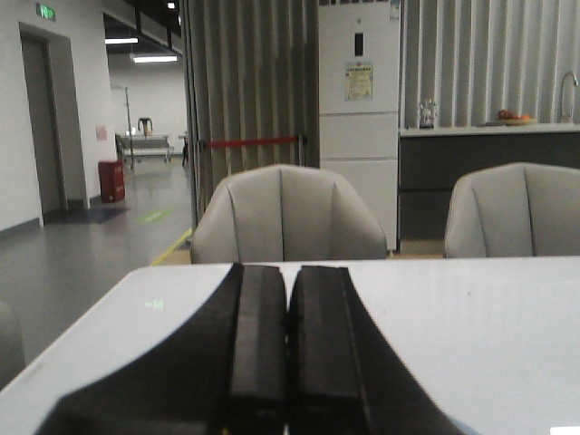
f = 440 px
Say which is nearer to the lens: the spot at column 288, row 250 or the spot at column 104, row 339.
spot at column 104, row 339

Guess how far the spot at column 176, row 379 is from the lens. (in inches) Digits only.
2.8

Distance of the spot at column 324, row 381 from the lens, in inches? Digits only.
2.9

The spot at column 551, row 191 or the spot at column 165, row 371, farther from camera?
spot at column 551, row 191

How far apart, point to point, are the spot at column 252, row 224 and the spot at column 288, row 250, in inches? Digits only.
4.8

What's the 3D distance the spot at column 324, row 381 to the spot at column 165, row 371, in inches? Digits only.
1.0

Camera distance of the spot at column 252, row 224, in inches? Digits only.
46.4

